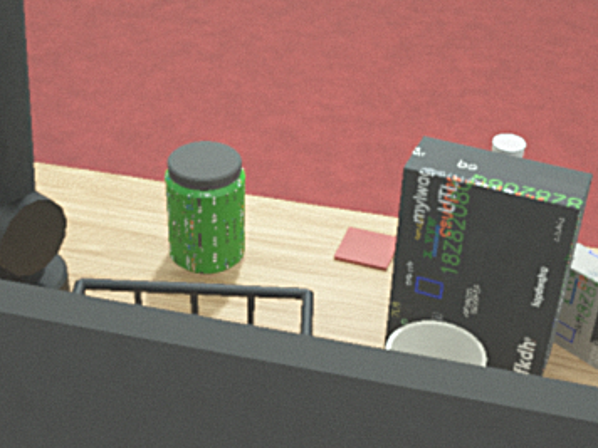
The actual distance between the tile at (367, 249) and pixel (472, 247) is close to 23.9 cm.
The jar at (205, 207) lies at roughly 106.0 cm from the camera.
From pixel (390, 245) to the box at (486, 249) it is 24.5 cm.
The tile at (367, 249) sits 115.4 cm from the camera.
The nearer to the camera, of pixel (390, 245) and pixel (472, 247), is pixel (472, 247).
